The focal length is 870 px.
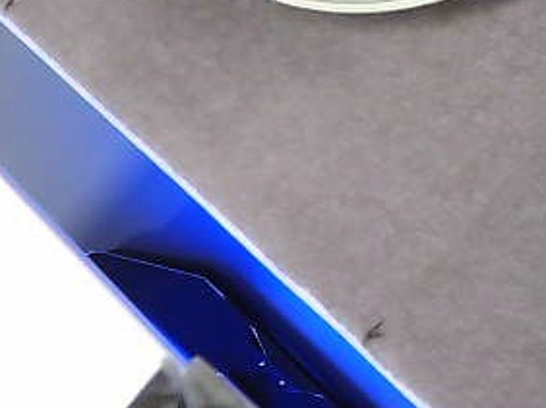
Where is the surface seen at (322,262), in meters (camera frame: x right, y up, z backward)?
(0.019, -0.022, -0.339)

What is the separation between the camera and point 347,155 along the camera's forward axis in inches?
13.65

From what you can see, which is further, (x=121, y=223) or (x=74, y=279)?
(x=121, y=223)

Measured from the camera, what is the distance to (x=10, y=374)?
351 mm

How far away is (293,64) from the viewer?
1.179ft

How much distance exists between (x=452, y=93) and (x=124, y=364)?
0.166m

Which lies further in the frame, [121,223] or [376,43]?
[121,223]

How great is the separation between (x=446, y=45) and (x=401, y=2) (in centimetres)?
2.5

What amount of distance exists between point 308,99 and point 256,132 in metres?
0.025

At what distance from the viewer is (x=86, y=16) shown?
1.252 feet

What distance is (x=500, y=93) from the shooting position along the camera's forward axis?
1.120 feet

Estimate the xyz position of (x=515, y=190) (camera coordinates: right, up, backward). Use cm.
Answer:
(8.8, 0.5, -33.2)

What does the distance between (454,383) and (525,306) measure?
3.8 centimetres

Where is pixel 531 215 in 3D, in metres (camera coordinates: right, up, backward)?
(0.093, -0.004, -0.329)

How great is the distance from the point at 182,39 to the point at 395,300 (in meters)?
0.141

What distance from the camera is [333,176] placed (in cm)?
34.6

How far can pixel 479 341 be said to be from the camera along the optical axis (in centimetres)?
32.2

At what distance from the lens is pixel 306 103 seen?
35.5 centimetres

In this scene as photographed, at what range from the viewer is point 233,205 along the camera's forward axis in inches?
13.81

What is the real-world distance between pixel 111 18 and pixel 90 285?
0.388 ft
